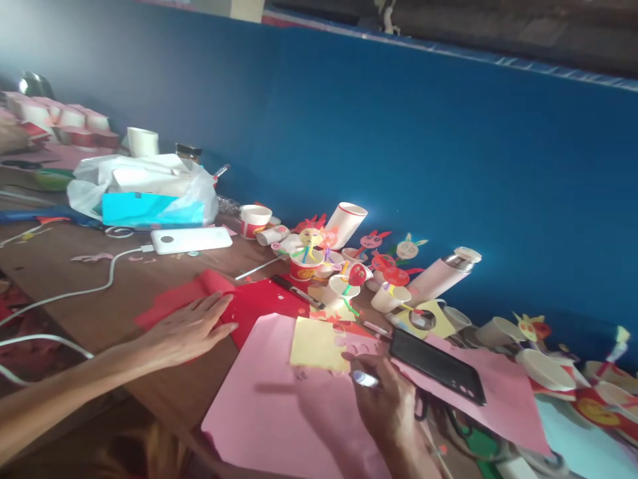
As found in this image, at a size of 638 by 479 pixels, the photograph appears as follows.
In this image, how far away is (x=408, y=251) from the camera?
50.6 centimetres

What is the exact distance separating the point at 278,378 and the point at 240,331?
104mm

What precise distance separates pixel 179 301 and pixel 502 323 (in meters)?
0.68

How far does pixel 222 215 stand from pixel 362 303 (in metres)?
0.54

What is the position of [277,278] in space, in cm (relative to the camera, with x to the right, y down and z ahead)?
(-9.2, 11.6, 46.6)

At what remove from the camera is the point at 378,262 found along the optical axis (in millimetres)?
509

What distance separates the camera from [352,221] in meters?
0.49

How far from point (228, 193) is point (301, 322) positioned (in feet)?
1.88

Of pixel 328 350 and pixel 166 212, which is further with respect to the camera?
pixel 166 212

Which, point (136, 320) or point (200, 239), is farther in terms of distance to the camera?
point (200, 239)

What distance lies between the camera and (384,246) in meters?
0.54

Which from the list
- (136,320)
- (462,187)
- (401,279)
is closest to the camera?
(136,320)

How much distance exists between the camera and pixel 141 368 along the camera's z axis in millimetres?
212

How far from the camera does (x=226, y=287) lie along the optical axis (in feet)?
1.30

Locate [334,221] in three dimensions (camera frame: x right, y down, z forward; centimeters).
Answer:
(3.7, -5.7, 49.9)

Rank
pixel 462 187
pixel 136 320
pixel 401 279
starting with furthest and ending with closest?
pixel 462 187 → pixel 401 279 → pixel 136 320

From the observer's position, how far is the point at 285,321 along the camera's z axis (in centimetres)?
37.6

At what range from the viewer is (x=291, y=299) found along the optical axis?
427 mm

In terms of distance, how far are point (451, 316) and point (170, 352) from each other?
1.728 ft

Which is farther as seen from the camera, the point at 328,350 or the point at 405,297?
the point at 405,297

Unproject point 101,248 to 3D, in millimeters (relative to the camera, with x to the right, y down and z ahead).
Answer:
(-420, 23, 408)

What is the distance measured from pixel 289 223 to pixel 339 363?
1.534ft

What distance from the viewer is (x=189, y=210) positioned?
497 millimetres
